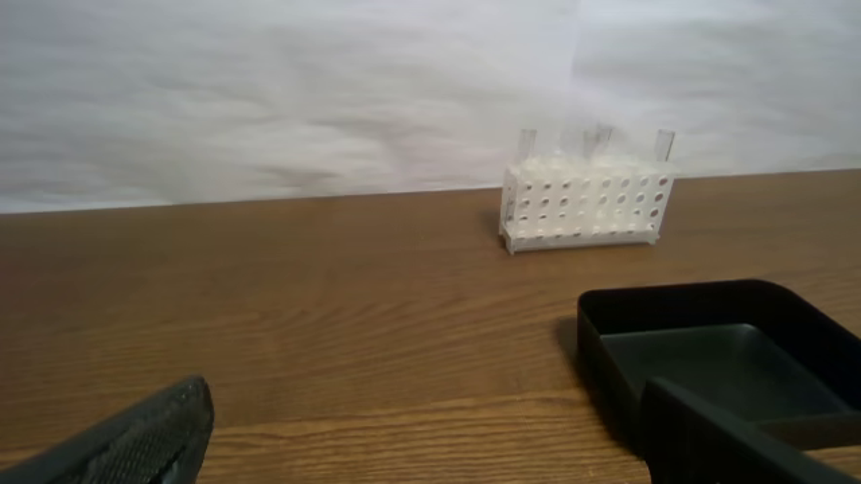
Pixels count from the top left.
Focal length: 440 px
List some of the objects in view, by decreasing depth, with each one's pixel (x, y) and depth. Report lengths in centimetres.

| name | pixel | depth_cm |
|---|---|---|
| white perforated plastic rack | [552, 202] | 46.4 |
| black plastic tray | [758, 352] | 34.8 |

